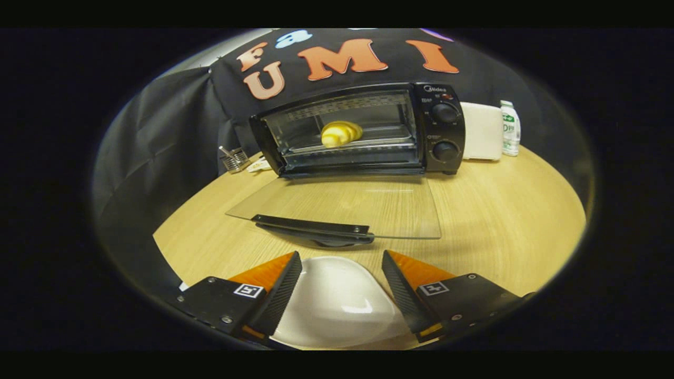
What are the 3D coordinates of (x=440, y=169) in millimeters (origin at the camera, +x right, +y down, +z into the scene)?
(187, -54, 198)

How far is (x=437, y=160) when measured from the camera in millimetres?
185

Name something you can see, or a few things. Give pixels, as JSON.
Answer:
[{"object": "wooden table", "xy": [500, 210]}, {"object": "dark handle", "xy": [313, 227]}, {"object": "croissant", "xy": [342, 132]}, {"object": "white plate", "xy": [337, 300]}, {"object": "small bottle", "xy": [510, 129]}, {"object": "toaster oven", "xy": [363, 131]}]

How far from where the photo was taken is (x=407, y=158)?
228mm

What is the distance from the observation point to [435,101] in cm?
11.6

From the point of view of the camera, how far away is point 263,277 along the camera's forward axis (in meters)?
0.085

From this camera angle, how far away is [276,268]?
10.2 cm

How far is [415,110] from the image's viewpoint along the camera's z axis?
0.143 meters

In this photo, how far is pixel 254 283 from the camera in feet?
0.247

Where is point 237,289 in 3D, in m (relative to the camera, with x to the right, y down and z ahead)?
(-0.070, 0.062, 0.059)

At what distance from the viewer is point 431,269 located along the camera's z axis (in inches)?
3.43
